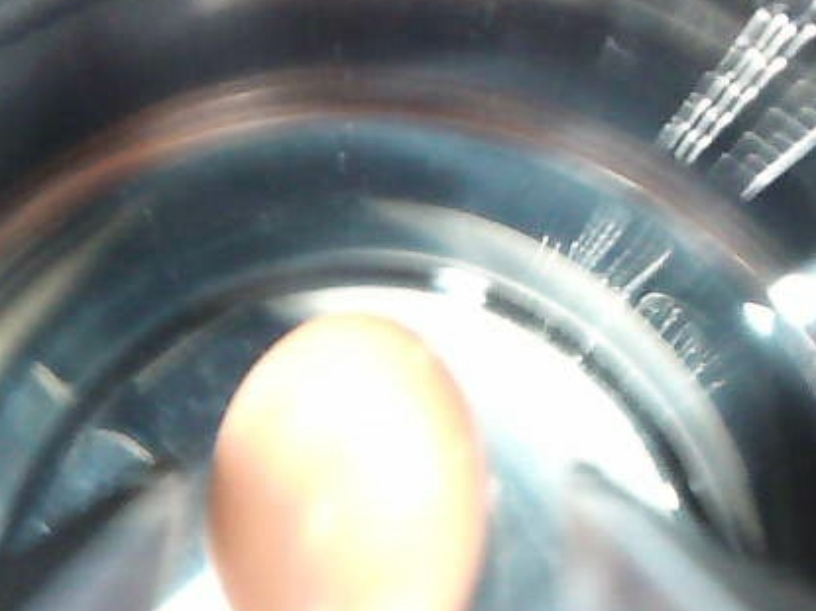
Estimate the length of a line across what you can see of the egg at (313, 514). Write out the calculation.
Real size: about 3.8 cm
Edges: (209, 514), (484, 514)
Size in the image = 484 - 209 = 275 px
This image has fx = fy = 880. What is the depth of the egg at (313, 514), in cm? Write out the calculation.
Distance from the camera = focal length * real size / size in the image = 880 * 3.8 / 275 = 12.2 cm
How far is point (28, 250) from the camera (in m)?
0.16
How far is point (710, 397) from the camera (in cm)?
17.2
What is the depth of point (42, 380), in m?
0.18
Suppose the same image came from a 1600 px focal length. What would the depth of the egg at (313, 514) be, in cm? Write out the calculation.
Distance from the camera = focal length * real size / size in the image = 1600 * 3.8 / 275 = 22.1 cm
